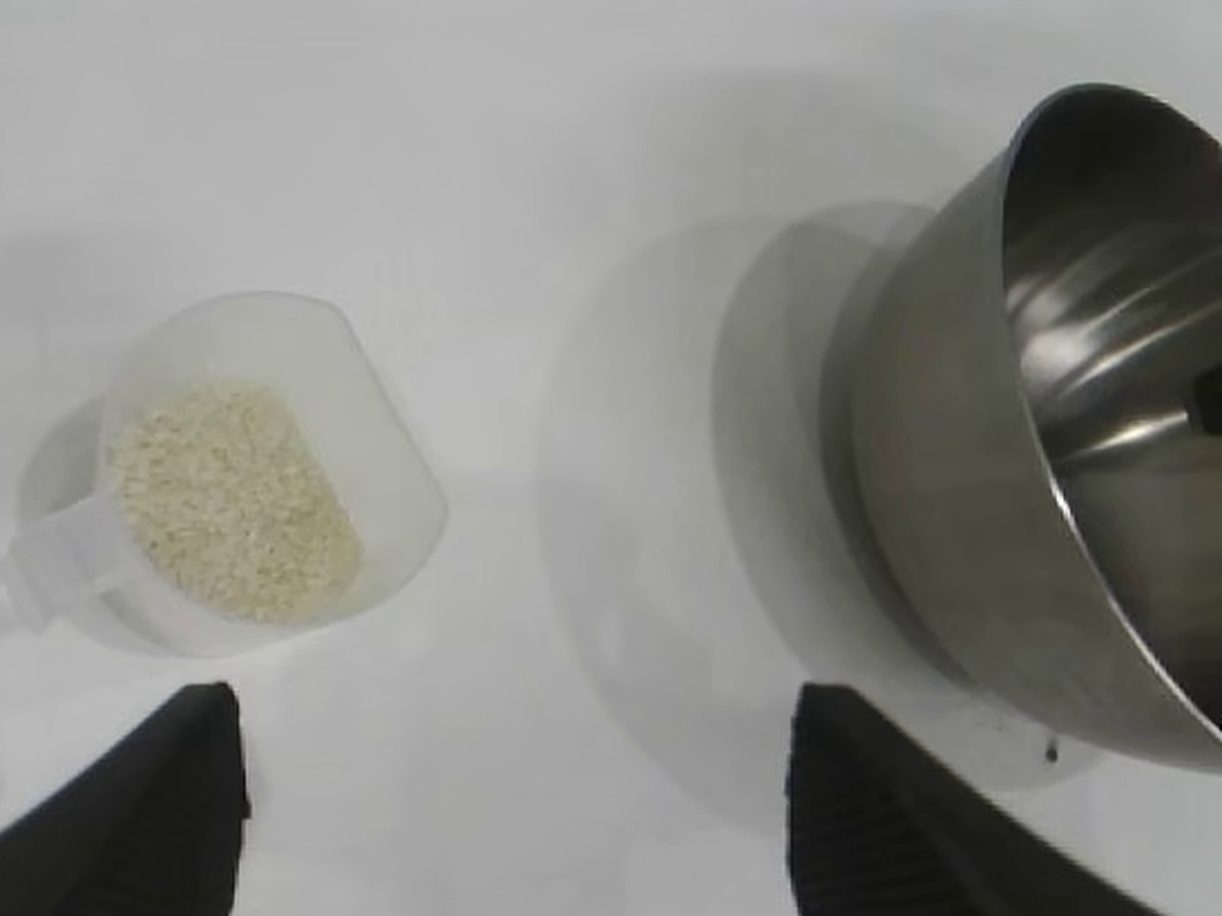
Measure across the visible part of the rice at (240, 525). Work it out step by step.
True size ~ 5.7 cm
Opposite edges: (172, 401), (293, 620)
Apparent size = sqrt((293 - 172)**2 + (620 - 401)**2) = 250 px
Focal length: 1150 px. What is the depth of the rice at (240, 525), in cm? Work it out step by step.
Distance = focal length * true size / apparent size = 1150 * 5.7 / 250 = 26.2 cm
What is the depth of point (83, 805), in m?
0.09
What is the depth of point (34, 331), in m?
0.29
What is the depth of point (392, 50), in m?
0.36
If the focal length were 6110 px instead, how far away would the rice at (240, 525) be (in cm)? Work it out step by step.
Distance = focal length * true size / apparent size = 6110 * 5.7 / 250 = 139.3 cm
